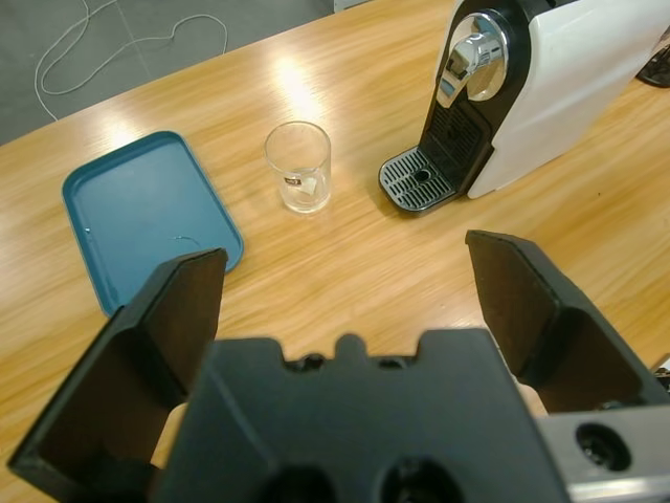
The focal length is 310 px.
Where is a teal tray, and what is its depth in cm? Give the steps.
Position in the image: (147, 225)
Opposite edges: (78, 244), (216, 192)
Size in the image = sqrt((216 - 78)**2 + (244 - 192)**2) = 147 px
Real size ~ 17.4 cm
Depth = focal length * real size / size in the image = 310 * 17.4 / 147 = 36.7 cm
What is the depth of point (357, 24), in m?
0.52
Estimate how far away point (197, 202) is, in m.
0.40
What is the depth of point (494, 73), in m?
0.25
